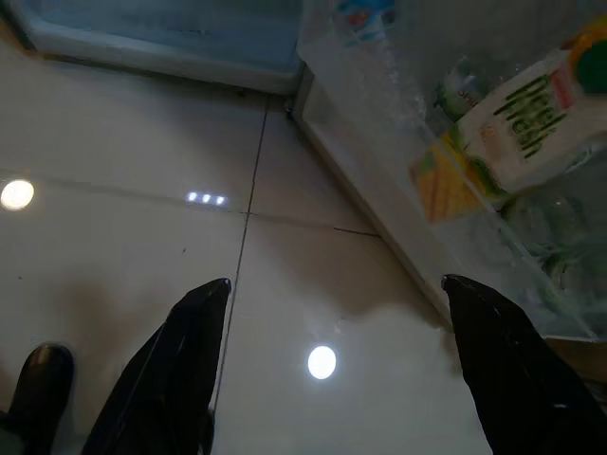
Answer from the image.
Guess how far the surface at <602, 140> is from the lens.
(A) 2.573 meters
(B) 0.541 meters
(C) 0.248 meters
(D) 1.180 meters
C

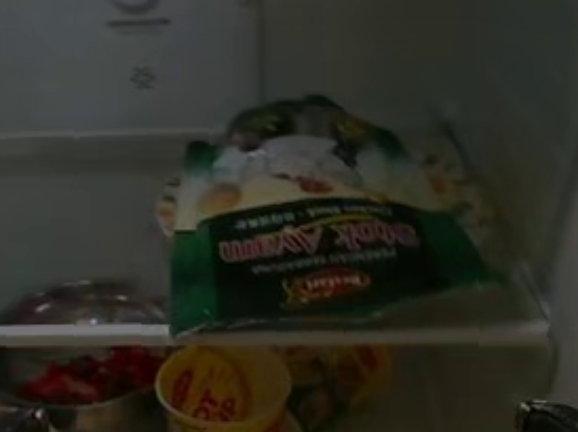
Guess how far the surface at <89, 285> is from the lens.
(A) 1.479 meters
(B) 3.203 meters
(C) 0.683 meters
C

